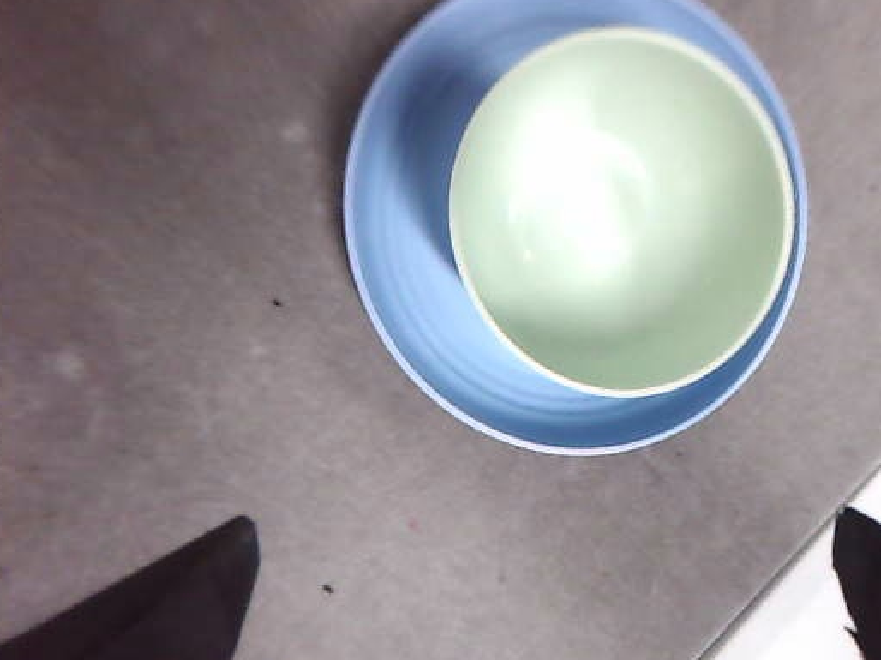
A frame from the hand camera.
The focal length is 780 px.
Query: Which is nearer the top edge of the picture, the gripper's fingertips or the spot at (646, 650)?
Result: the gripper's fingertips
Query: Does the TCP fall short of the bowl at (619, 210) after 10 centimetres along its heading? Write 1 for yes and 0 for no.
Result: 1
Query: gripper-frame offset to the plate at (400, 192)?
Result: 6.3 centimetres left, then 1.8 centimetres up, then 21.9 centimetres forward
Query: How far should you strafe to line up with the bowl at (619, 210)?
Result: 3.0 centimetres right
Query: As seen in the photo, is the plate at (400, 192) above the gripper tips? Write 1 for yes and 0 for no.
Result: 1
